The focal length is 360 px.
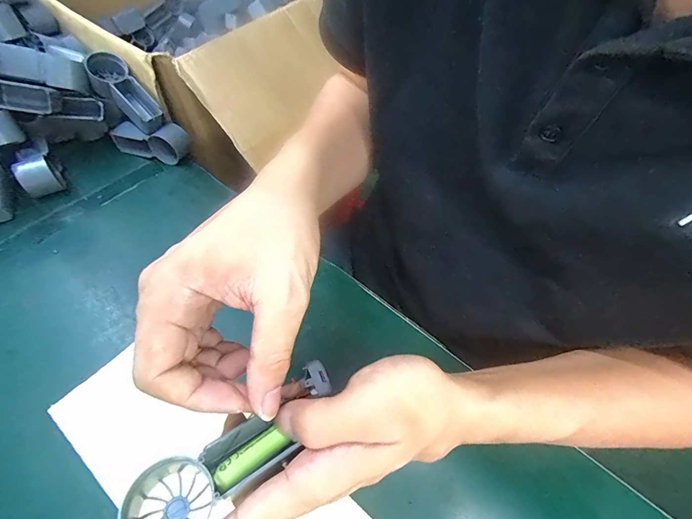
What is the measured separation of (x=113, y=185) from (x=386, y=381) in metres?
0.41

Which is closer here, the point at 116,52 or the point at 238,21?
the point at 116,52

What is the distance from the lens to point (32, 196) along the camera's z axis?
38.9 centimetres

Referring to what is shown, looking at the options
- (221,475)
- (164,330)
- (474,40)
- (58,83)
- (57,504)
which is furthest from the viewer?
(58,83)

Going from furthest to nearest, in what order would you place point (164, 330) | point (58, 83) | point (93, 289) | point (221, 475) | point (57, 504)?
point (58, 83) → point (93, 289) → point (57, 504) → point (221, 475) → point (164, 330)

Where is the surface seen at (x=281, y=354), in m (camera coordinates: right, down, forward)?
(-0.032, 0.048, 0.179)

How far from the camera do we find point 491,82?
226 mm

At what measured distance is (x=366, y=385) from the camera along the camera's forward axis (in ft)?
0.56

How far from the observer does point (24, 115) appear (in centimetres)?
38.2

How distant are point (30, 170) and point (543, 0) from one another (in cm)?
48.2

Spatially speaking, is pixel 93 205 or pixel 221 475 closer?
pixel 221 475

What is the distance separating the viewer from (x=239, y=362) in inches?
7.95

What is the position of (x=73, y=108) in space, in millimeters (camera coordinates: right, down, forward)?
(-306, -170, 401)

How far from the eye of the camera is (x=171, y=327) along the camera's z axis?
15.8 cm

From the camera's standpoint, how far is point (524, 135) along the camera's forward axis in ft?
0.72

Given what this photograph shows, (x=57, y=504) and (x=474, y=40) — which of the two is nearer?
(x=474, y=40)

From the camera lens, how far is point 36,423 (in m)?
0.27

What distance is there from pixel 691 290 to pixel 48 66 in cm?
59.5

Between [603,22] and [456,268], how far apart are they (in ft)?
0.68

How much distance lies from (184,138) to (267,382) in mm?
370

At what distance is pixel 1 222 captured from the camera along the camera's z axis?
0.38m

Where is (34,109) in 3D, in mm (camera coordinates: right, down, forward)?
(-336, -162, 385)

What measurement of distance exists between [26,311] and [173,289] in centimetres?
27.6
